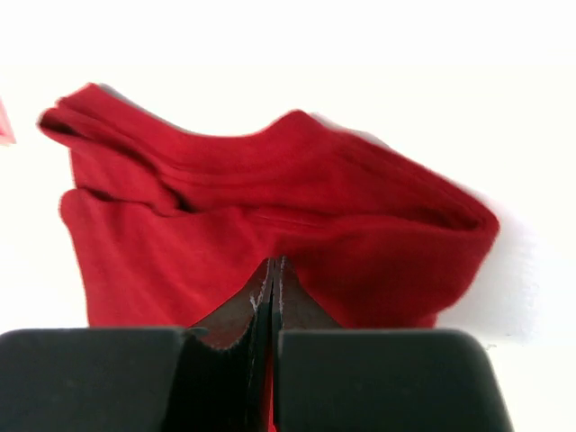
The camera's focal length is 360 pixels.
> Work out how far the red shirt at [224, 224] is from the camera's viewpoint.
7.1 in.
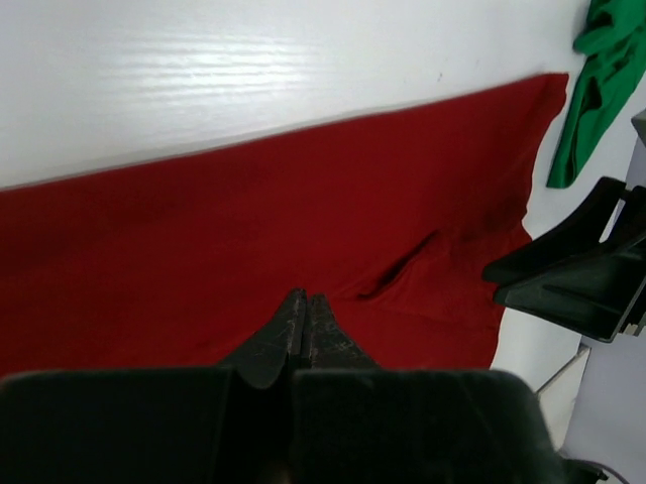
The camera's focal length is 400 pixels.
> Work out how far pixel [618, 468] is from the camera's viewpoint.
30.8 in.
